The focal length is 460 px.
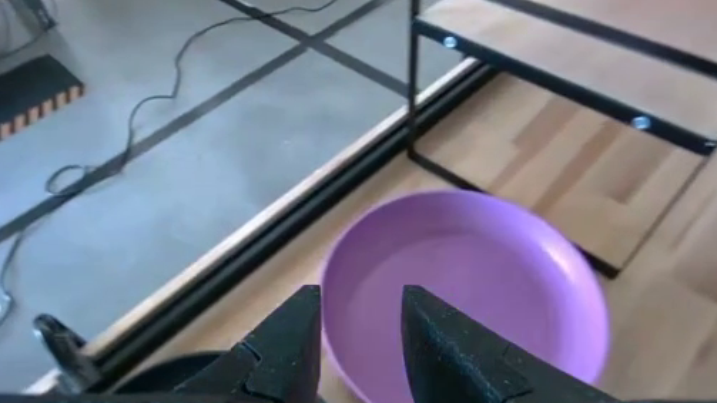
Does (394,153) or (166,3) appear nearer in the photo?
(394,153)

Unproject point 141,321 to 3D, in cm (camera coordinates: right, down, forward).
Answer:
(-16.6, 9.1, 33.7)

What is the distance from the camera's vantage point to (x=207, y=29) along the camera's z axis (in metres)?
2.376

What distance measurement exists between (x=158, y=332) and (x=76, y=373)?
0.061 m

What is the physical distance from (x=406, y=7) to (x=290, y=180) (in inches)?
49.75

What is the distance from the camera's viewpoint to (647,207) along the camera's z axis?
1.335ft

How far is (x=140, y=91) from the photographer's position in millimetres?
2048

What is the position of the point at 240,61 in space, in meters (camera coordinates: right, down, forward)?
(-0.557, -0.653, 2.161)

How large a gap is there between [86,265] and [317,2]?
177.6 centimetres

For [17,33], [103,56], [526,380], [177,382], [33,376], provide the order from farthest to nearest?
[17,33]
[103,56]
[33,376]
[177,382]
[526,380]

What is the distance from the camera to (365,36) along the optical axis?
7.327 ft

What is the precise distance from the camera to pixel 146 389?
30.2cm

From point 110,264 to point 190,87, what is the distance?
0.940 metres

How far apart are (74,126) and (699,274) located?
85.43 inches

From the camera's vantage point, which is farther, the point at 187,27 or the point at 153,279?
the point at 187,27

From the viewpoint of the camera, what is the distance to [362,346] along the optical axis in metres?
0.329

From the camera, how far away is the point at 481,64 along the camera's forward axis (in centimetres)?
52.0

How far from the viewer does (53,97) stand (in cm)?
204.3

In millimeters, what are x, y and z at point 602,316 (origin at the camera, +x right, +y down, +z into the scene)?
(162, 77, 314)

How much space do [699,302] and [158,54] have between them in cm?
238.9

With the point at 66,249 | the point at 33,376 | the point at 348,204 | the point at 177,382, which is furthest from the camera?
the point at 66,249

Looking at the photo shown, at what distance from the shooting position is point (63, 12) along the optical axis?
258.4cm

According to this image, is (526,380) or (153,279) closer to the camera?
(526,380)
